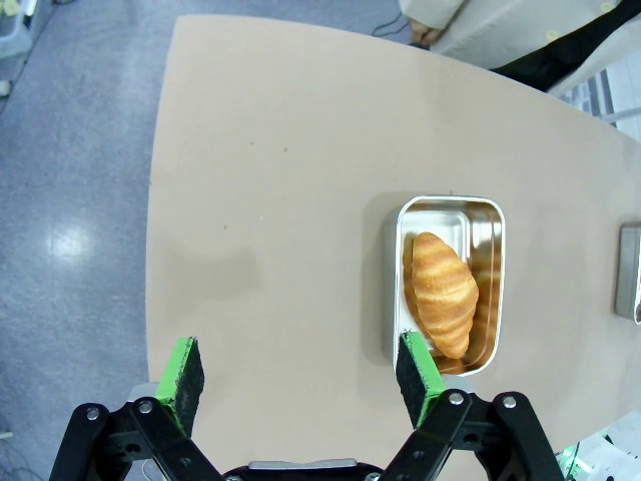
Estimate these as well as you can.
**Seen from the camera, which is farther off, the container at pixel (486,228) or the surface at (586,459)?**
the surface at (586,459)

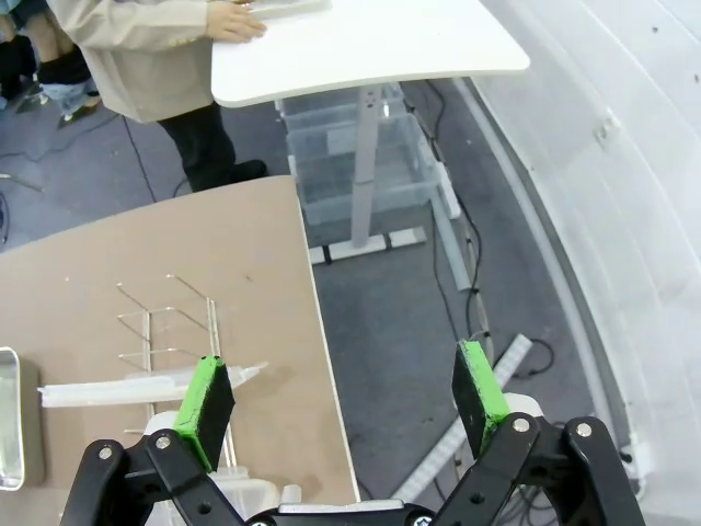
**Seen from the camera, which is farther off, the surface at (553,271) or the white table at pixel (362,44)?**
the surface at (553,271)

